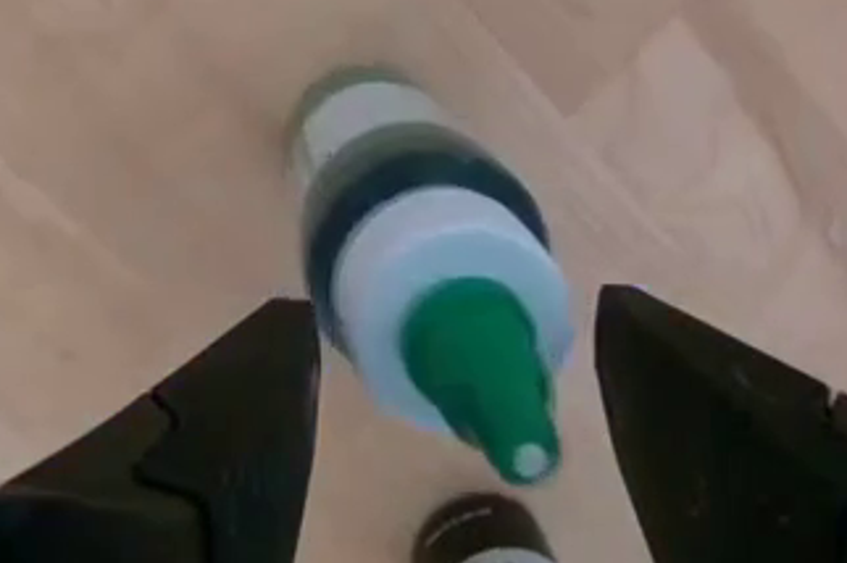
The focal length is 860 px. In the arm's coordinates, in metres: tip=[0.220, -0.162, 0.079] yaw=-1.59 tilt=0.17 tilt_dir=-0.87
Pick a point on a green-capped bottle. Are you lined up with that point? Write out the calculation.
Green-capped bottle: at (427, 264)
Where the gripper would land: (459, 317)
Error right in the image ≈ -0.006 m
Error up in the image ≈ 0.010 m
Image right, in the arm's axes = (cos(yaw), sin(yaw)) = (cos(-1.59), sin(-1.59)) = (-0.019, -1.000)
Image up, in the arm's axes = (-sin(yaw), cos(yaw)) = (1.000, -0.019)
Move = error right × image right + error up × image up = -0.006 × (-0.019, -1.000) + 0.010 × (1.000, -0.019) = (0.010, 0.006) m
New position = tip + move = (0.220, -0.162) + (0.010, 0.006) = (0.230, -0.156) m
Distance to move = √(0.010² + 0.006²) = 0.012 m
Lined up (within 0.02 m)? 0.012 < 0.02, so yes
